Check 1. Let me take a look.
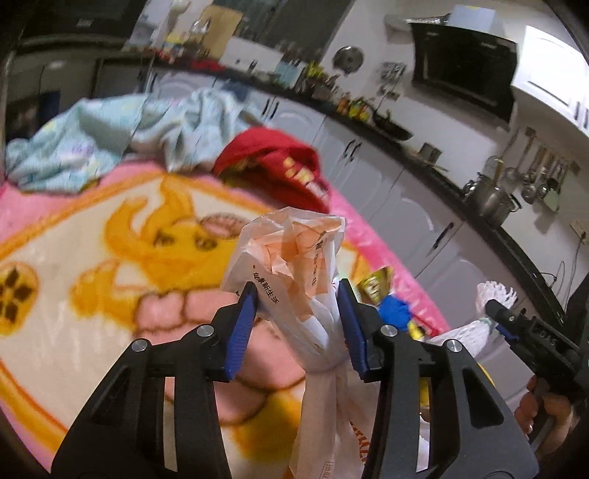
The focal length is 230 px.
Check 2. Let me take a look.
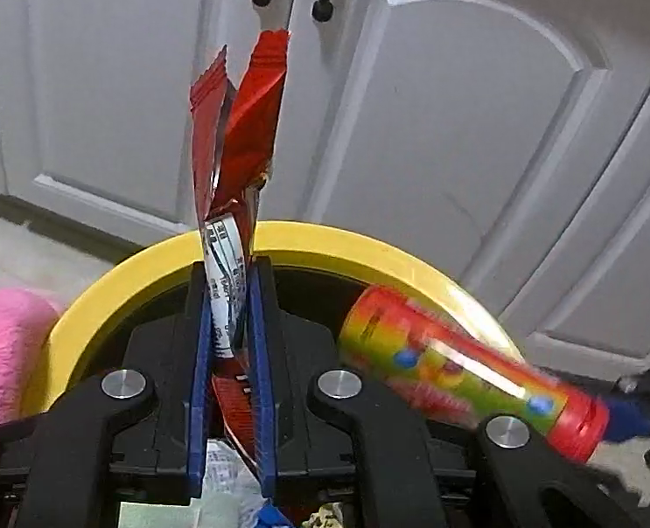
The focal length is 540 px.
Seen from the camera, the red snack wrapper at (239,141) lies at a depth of 97 millimetres.
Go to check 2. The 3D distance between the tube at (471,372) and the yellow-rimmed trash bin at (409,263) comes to 184 millimetres.
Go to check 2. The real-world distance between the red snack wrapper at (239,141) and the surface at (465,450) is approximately 68 millimetres.
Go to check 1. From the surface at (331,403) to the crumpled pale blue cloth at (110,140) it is 459 millimetres.
